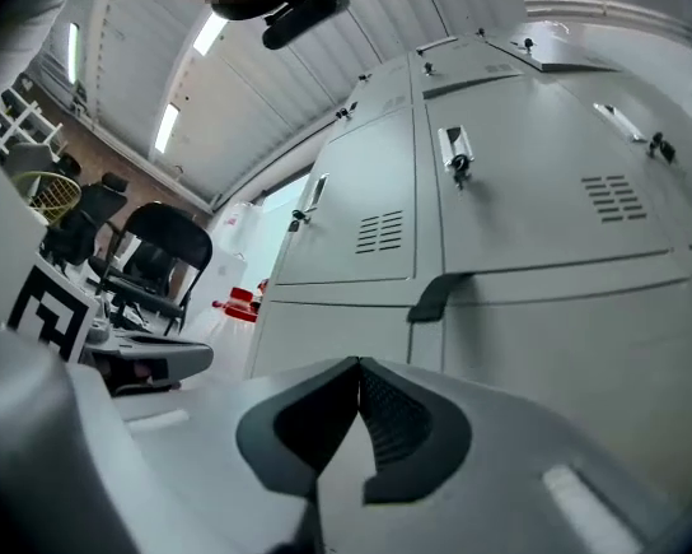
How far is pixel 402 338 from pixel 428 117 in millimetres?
399

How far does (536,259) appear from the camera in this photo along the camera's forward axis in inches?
4.93

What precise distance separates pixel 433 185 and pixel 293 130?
2.827m

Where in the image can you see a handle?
(456, 153)

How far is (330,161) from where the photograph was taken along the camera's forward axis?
43.2 centimetres

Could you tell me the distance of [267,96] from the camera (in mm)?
1717

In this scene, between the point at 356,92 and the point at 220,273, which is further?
the point at 220,273

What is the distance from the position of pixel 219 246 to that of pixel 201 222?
363.3 centimetres

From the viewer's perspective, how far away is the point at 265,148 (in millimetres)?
2508

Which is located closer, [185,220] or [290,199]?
[185,220]

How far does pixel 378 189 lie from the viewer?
0.284 m

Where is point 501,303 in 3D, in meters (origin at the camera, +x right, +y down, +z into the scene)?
(0.132, 0.025, 0.134)

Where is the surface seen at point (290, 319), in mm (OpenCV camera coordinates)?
(-85, 65, 291)

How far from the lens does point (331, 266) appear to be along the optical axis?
0.279m

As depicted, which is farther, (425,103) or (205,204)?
(205,204)

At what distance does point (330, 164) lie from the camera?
421mm

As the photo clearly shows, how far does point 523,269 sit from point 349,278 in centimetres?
19.4

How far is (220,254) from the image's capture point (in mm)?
1178
